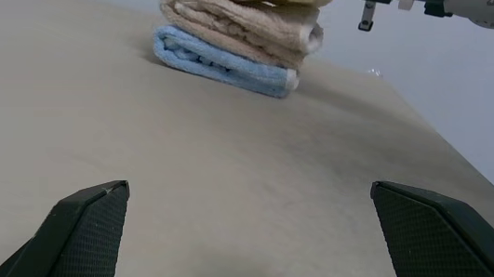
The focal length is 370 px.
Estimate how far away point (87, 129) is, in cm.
21.4
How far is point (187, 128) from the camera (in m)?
0.248
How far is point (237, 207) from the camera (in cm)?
18.0
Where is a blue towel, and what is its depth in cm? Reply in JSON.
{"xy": [217, 61], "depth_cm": 36.1}
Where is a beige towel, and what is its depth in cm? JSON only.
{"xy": [241, 26], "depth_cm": 34.1}
